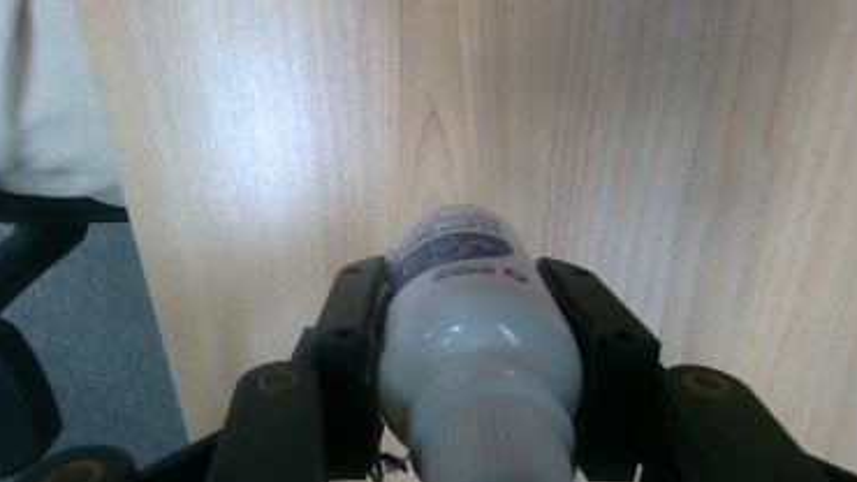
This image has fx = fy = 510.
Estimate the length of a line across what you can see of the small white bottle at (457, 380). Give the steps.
True span ~ 3.0 cm
Endpoints: (381, 380), (580, 380)
Span in pixels = 580 - 381 = 199 px
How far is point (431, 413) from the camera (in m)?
0.066
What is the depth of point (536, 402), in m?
0.066
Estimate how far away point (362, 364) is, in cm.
7.6
